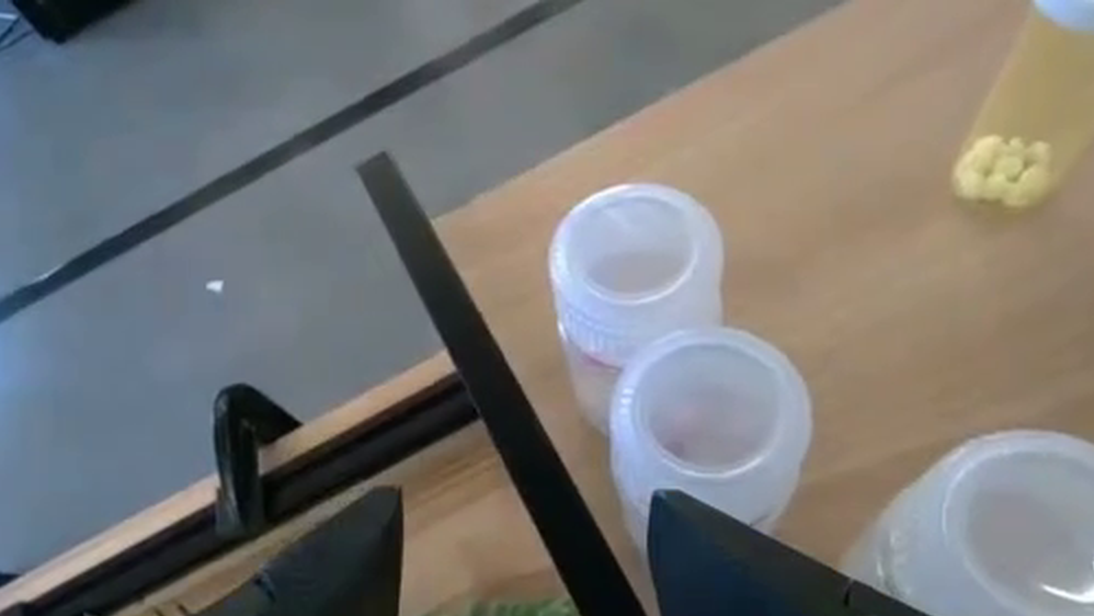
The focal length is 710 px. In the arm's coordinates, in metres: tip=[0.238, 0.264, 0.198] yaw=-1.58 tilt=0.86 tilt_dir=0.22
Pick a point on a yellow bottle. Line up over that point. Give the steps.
Yellow bottle: pixel (1038, 99)
Going straight down, the gripper lands at: (566, 570)
Gap right in the image ≈ 0.108 m
Gap up in the image ≈ 0.095 m
Image right, in the arm's axes = (cos(yaw), sin(yaw)) = (cos(-1.58), sin(-1.58)) = (-0.009, -1.000)
Image up, in the arm's axes = (-sin(yaw), cos(yaw)) = (1.000, -0.009)
Move = gap right × image right + gap up × image up = 0.108 × (-0.009, -1.000) + 0.095 × (1.000, -0.009) = (0.094, -0.109) m
Goal = tip + move = (0.238, 0.264) + (0.094, -0.109) = (0.332, 0.155) m
Distance to move = √(0.094² + (-0.109)²) = 0.144 m
Lined up before moving (within 0.02 m)? 0.144 ≥ 0.02, so no
